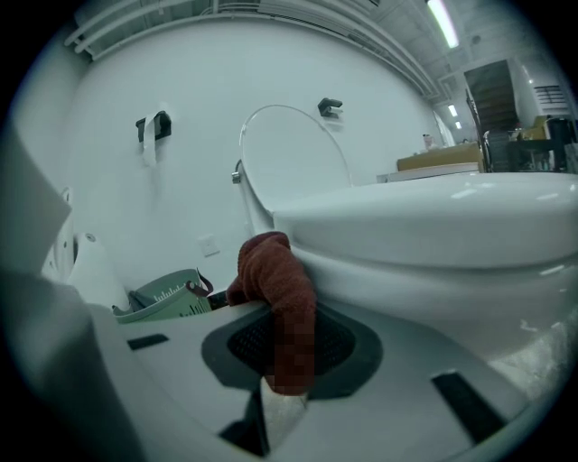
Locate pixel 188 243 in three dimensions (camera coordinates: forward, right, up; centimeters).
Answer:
(59.9, -54.2, -7.1)

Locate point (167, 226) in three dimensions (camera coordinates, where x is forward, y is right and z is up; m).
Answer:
(0.551, -0.646, 0.013)

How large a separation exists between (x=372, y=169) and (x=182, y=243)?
57.22 inches

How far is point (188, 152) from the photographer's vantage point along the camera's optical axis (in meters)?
0.552

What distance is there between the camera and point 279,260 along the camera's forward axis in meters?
0.094

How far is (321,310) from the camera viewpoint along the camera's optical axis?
3.01 inches

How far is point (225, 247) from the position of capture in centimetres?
66.9

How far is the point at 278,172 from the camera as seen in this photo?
1.224 feet

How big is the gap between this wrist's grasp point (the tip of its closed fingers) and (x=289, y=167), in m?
0.370

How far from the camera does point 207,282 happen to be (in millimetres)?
428

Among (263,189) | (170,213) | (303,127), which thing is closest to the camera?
(263,189)

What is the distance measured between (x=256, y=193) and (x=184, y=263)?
2.002 feet

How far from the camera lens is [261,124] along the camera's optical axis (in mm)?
381

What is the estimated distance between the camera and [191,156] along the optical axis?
56.2 centimetres

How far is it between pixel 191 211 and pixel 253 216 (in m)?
0.475

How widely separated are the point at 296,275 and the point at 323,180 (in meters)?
0.392

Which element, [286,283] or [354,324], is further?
[286,283]

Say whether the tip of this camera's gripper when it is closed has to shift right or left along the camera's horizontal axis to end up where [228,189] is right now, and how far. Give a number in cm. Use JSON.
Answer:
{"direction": "left", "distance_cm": 33.2}

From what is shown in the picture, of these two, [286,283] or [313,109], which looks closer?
[286,283]

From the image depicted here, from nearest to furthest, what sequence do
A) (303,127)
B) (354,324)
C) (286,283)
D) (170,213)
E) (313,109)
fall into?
(354,324) < (286,283) < (303,127) < (170,213) < (313,109)

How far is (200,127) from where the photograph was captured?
55.2 centimetres

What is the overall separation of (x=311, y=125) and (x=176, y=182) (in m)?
0.691

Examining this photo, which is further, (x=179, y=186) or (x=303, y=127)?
(x=179, y=186)

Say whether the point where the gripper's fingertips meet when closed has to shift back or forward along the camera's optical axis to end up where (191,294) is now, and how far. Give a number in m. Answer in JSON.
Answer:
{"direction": "forward", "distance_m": 0.223}

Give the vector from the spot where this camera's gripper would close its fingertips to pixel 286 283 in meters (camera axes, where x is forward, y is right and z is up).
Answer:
(-0.025, 0.003, 0.019)

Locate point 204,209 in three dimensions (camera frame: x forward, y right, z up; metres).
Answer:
(0.618, -0.453, 0.101)

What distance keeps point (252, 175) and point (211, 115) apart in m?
0.650
